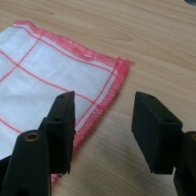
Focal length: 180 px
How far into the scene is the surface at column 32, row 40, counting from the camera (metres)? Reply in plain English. The distance between the lens and the surface at column 32, row 40 is 0.174m.
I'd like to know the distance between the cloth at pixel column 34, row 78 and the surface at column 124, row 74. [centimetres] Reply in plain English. The actual distance between the cloth at pixel column 34, row 78 and the surface at column 124, row 74 is close to 7.8cm.
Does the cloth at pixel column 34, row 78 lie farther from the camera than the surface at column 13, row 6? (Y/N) N.
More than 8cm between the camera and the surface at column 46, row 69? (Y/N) Y.
